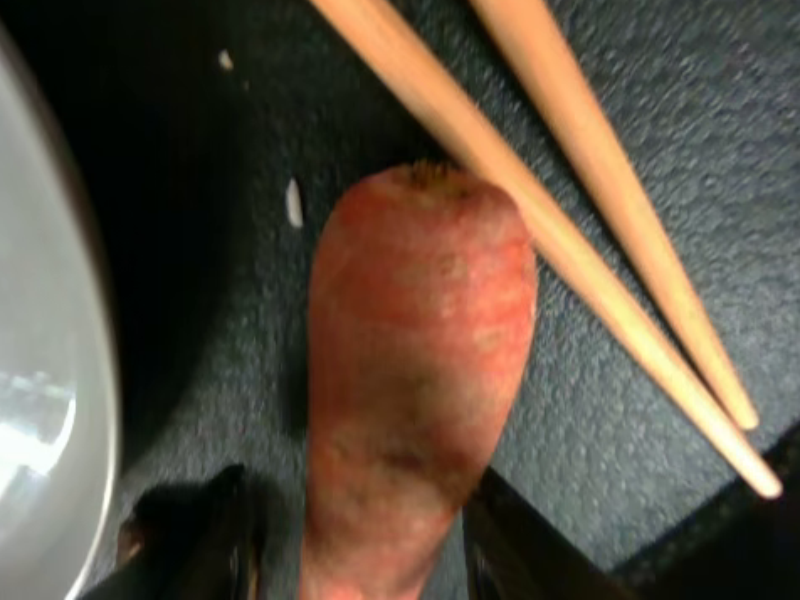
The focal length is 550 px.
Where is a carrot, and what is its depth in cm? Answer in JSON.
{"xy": [421, 305], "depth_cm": 6.3}
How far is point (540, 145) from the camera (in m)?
0.082
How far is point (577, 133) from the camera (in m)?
0.078
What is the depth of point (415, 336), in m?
0.065
